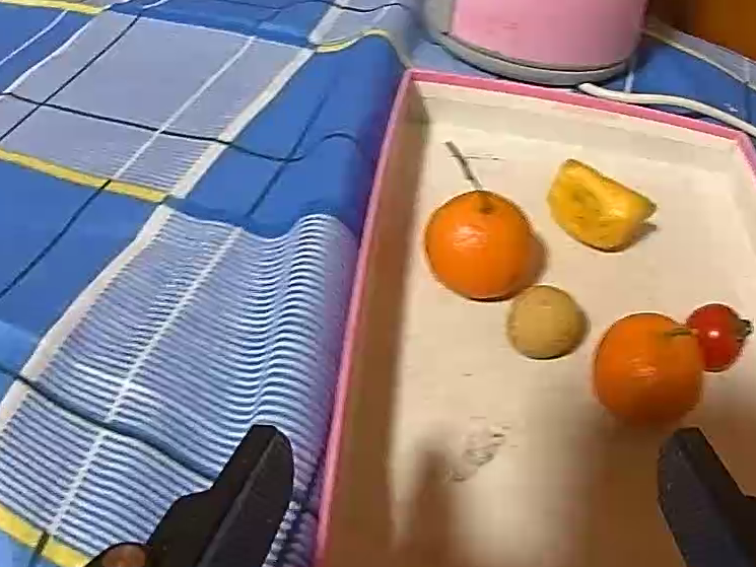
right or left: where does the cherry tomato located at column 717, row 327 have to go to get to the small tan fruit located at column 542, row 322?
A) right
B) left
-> B
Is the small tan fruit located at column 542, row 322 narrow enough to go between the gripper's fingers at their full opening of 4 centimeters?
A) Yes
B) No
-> A
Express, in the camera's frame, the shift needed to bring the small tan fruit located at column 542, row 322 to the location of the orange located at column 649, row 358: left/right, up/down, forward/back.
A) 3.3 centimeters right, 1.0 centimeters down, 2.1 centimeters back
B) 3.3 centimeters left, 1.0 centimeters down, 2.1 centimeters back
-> A
